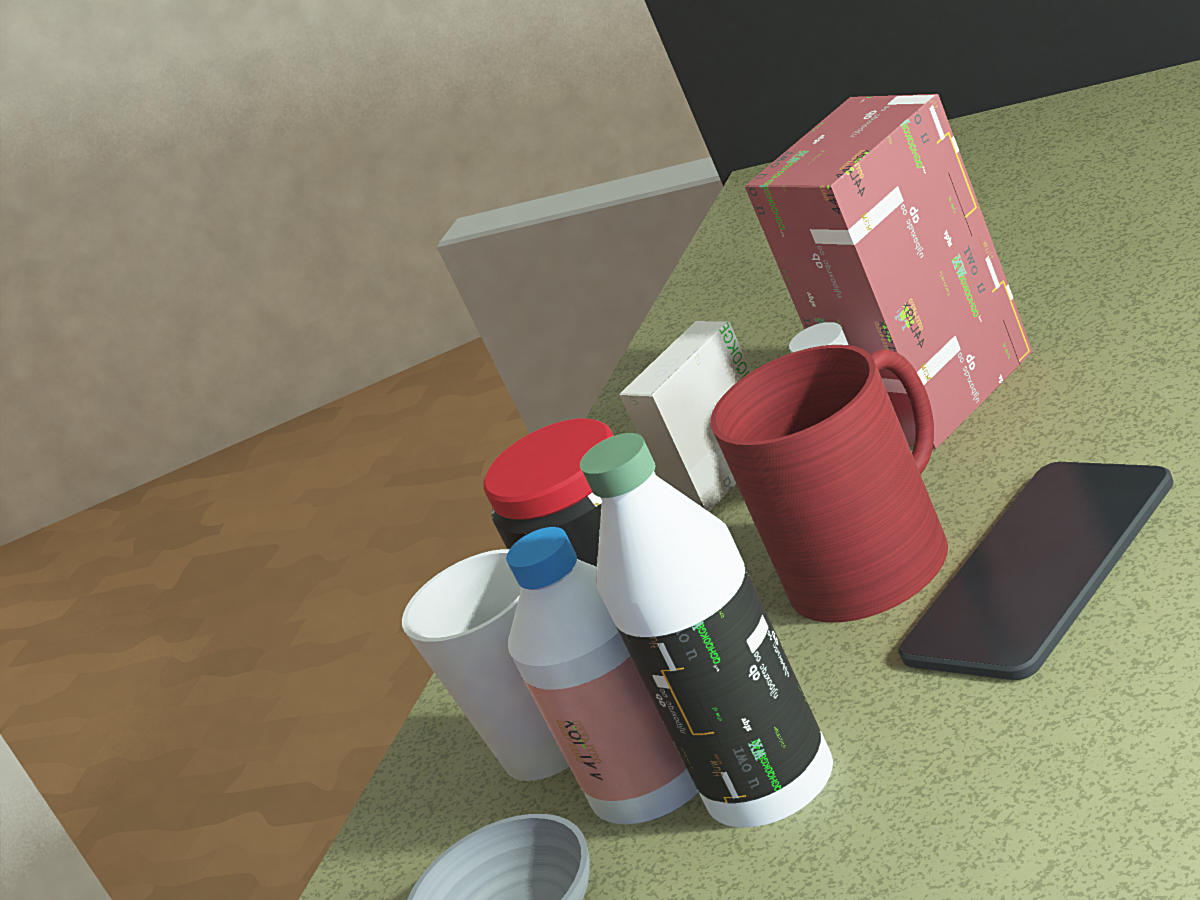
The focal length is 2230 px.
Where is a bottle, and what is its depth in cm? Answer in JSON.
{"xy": [590, 686], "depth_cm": 102.1}
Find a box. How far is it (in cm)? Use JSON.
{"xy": [686, 408], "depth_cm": 126.2}
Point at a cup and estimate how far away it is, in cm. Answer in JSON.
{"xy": [483, 660], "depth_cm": 107.8}
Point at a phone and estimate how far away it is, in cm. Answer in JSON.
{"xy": [1036, 570], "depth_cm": 108.7}
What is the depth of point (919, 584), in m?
1.127
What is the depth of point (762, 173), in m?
1.216
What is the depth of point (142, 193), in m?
3.629
